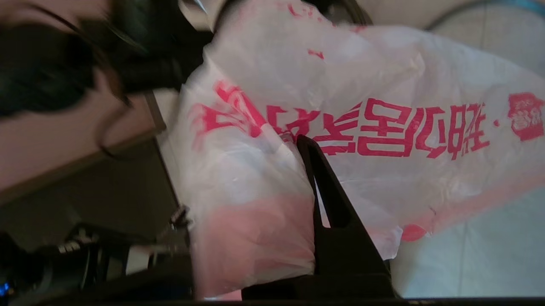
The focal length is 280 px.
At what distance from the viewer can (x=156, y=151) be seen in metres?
1.046

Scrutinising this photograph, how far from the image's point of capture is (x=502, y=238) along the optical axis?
0.633 metres

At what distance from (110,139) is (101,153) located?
48 millimetres

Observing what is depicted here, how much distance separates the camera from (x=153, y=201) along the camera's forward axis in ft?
3.588

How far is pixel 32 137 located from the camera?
2.113 ft

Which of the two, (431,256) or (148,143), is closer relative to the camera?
(431,256)

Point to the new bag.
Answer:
(340, 106)

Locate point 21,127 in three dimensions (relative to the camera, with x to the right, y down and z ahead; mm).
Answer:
(-577, -65, 627)

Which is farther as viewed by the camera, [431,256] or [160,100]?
[160,100]

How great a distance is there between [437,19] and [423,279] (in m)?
0.667

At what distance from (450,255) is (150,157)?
1.011 meters

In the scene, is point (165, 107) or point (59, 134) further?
point (165, 107)

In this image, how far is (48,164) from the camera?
0.680 meters

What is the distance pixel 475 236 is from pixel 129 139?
0.993 m

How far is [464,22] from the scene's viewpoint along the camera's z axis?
502mm

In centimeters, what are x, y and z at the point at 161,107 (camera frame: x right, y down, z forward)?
(-38.0, -16.3, 93.1)

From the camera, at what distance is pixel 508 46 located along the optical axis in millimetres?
490

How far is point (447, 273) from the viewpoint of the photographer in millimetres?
729
